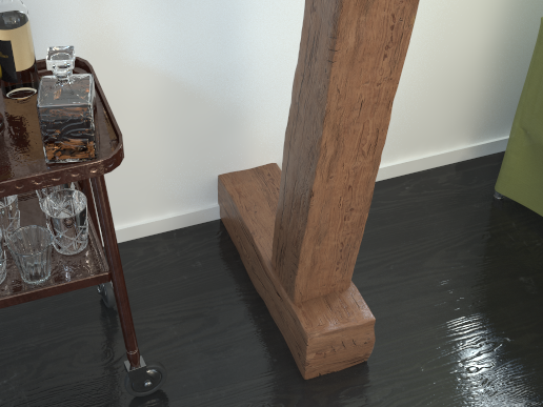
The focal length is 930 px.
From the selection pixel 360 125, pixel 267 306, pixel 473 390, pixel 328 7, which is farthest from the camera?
pixel 267 306

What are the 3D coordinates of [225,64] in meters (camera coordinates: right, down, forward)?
(-0.12, -0.35, 2.37)

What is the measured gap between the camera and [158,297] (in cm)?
245

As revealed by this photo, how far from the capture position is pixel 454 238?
265cm

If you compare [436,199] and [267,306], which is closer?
[267,306]

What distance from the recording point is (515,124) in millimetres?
2612

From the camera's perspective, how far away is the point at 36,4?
206 centimetres

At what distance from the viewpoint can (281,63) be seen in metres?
2.43

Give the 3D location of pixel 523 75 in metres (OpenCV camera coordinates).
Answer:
(0.73, -0.38, 2.79)

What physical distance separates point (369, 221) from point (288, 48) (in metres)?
0.58

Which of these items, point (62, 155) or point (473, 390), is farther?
point (473, 390)

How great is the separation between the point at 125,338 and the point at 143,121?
23.7 inches

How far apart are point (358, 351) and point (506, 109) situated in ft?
3.29

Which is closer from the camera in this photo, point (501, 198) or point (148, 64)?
point (148, 64)

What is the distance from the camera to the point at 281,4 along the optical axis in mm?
2318

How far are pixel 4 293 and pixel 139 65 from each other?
2.25ft

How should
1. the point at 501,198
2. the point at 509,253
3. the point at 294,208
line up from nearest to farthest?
the point at 294,208 < the point at 509,253 < the point at 501,198

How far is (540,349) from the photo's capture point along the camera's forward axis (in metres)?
2.36

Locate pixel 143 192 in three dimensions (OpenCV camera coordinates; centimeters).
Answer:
(-35, -3, 253)

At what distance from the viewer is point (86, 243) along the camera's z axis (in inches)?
78.7

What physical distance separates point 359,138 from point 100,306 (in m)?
0.92

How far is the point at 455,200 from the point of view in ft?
9.09

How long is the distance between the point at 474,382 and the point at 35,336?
1073 mm
